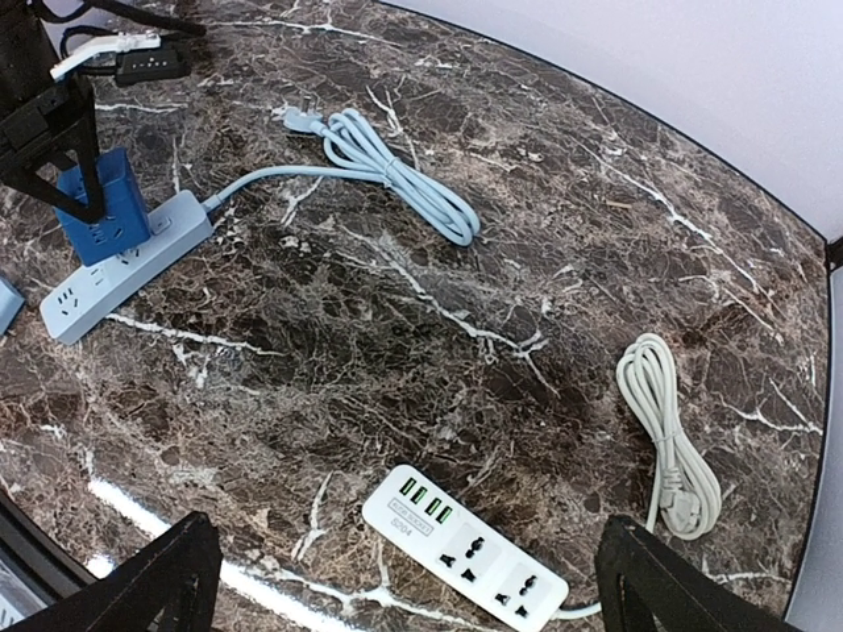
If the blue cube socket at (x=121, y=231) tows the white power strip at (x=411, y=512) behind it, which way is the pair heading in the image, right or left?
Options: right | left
left
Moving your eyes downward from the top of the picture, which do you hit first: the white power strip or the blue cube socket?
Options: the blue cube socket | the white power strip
the blue cube socket
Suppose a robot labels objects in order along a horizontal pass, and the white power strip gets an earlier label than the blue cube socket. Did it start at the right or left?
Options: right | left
right
